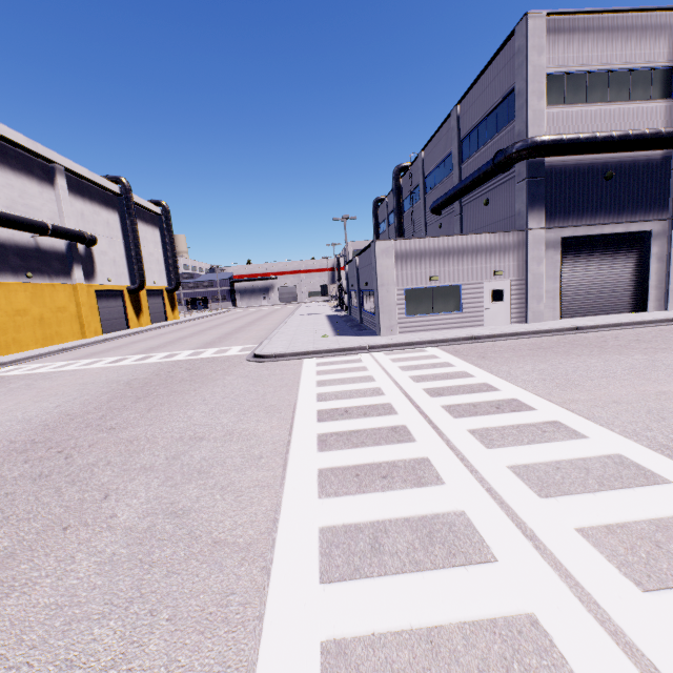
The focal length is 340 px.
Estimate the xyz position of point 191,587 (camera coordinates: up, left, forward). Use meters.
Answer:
(-2.61, 1.51, 3.51)

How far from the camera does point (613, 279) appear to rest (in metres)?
18.6

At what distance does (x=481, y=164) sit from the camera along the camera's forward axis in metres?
21.8

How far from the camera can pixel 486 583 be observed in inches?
129

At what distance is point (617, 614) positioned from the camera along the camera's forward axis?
2885 millimetres

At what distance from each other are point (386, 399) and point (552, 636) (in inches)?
241

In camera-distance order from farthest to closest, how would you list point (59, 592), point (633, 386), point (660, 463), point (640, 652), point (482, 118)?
point (482, 118)
point (633, 386)
point (660, 463)
point (59, 592)
point (640, 652)

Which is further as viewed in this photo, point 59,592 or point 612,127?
point 612,127

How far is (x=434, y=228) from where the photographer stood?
101 feet

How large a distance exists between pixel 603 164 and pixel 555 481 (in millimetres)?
19910

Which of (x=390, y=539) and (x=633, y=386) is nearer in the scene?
(x=390, y=539)

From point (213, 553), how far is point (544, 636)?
3.36 m

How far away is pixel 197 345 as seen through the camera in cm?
2212

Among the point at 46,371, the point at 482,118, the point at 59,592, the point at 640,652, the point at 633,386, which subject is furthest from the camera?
the point at 482,118

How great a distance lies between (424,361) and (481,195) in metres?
15.3

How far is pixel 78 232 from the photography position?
2891 centimetres

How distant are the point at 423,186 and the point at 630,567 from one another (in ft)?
111

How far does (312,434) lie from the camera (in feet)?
22.9

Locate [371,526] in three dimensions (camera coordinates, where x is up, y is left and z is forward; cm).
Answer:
(-236, -44, 418)

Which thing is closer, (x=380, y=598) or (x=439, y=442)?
(x=380, y=598)

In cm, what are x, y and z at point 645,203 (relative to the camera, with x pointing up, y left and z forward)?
(707, -1639, 1788)

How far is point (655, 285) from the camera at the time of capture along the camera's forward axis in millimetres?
18547

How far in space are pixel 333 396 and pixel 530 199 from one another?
609 inches
